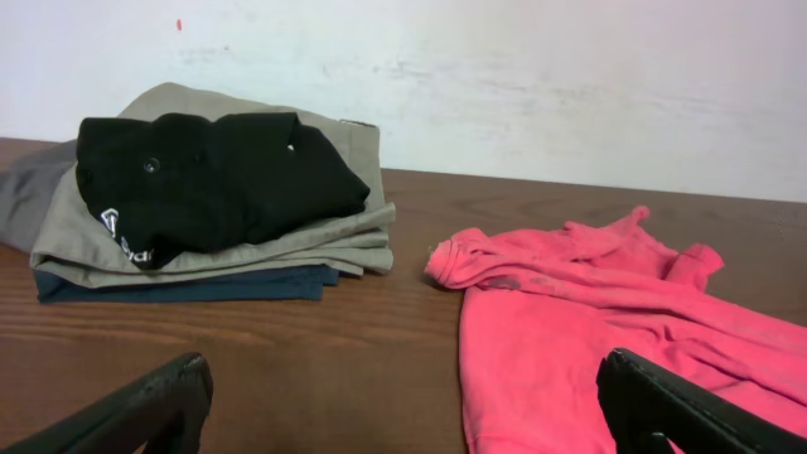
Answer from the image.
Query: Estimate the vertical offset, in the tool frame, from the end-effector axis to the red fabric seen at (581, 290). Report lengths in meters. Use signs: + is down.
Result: +0.154
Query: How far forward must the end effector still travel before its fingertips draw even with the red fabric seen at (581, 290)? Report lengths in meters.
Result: 0.254
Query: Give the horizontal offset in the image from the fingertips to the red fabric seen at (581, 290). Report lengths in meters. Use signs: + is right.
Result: +0.168
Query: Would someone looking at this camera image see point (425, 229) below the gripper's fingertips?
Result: no
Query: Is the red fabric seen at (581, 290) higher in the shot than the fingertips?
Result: yes
